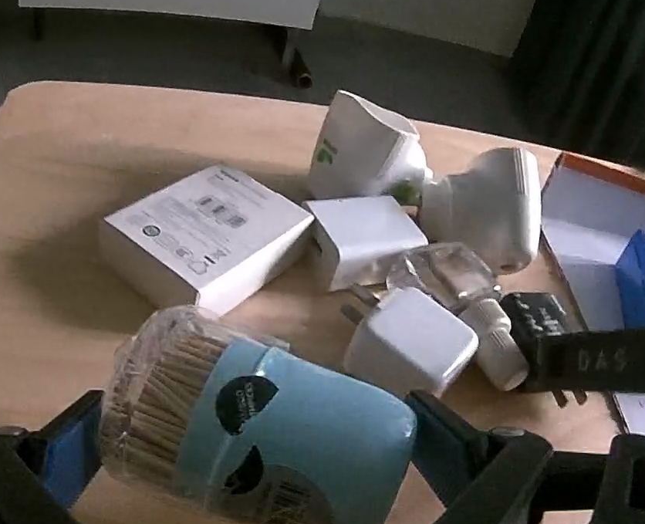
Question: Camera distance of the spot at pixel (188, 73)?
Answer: 1.212 metres

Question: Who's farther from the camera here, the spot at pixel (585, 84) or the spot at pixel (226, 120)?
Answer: The spot at pixel (585, 84)

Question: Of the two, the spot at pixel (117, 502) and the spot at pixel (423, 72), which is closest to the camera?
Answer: The spot at pixel (117, 502)

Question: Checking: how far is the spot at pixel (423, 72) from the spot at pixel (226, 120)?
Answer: 1.331 metres

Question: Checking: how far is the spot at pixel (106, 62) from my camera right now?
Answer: 1.175 metres

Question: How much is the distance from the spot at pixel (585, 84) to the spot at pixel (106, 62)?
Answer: 1.145 metres

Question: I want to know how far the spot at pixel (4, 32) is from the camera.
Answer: 1.194 metres

